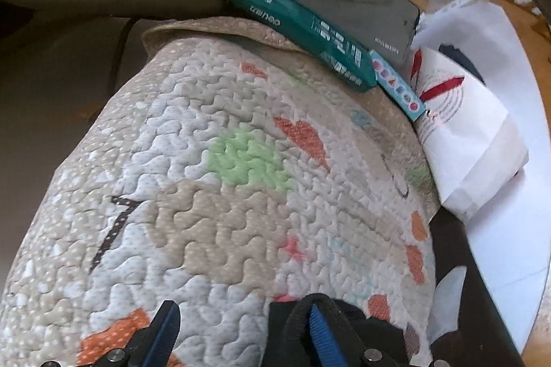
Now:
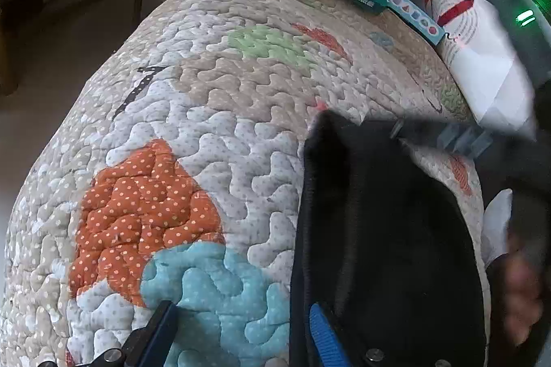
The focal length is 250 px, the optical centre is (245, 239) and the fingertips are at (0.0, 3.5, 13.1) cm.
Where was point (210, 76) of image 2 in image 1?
[187, 223]
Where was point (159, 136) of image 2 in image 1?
[139, 305]
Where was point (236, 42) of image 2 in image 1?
[216, 161]
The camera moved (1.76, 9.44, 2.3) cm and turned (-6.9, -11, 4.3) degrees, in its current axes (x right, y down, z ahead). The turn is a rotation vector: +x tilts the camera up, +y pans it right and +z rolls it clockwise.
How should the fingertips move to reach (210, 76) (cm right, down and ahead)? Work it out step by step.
Same point in image 1: (187, 223)
Lens distortion: too large to triangulate
Estimated depth ≈ 16.4 cm
Right of the camera ≈ -2.7 cm
Down from the camera ≈ -12.8 cm
From the fingertips = (right, down, depth) - fingertips = (-2.7, -12.8, 16.4) - (0.0, 3.5, 13.1) = (-2.7, -16.3, 3.3) cm
Between the fingers? no
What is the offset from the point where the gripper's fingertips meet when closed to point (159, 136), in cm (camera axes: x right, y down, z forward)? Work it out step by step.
Same point in image 1: (139, 305)
Lens distortion: too large to triangulate
Estimated depth ≈ 14.2 cm
Right of the camera ≈ -5.4 cm
Down from the camera ≈ -6.6 cm
From the fingertips = (right, down, depth) - fingertips = (-5.4, -6.6, 14.2) - (0.0, 3.5, 13.1) = (-5.4, -10.1, 1.1) cm
Between the fingers? no
